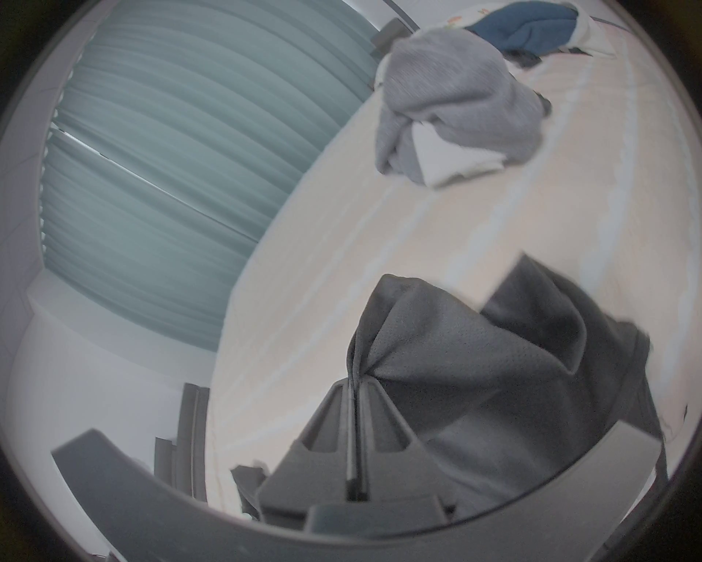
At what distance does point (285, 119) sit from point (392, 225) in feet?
4.00

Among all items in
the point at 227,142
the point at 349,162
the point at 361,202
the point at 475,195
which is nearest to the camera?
the point at 475,195

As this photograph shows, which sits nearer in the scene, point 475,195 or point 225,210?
point 475,195

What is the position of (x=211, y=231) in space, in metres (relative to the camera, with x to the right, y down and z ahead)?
(-1.008, -0.364, 1.164)

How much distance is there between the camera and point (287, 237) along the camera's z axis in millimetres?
540

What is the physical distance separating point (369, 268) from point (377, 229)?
5.3 cm

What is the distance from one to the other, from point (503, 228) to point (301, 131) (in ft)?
4.24

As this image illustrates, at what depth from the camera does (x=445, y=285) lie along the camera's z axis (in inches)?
5.30

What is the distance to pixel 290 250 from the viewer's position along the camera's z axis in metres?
0.46

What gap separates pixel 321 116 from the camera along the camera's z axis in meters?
0.93

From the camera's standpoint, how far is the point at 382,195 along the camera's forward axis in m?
0.25

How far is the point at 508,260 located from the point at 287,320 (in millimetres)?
309

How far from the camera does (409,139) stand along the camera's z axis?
0.598ft

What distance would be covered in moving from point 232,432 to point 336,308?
0.44 m

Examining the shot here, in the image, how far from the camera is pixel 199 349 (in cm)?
182.9

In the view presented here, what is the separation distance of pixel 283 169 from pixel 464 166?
4.098ft

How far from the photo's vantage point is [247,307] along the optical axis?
59.8cm

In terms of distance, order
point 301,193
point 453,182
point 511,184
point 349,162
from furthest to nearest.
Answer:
point 301,193, point 349,162, point 453,182, point 511,184

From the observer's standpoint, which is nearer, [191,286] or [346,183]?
[346,183]

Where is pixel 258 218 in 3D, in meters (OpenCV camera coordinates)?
(-0.650, -0.448, 1.225)

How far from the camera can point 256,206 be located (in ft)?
3.83

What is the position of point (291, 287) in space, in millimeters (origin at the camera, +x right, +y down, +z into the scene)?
(-114, 11, 358)

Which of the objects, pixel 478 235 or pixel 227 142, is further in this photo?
pixel 227 142
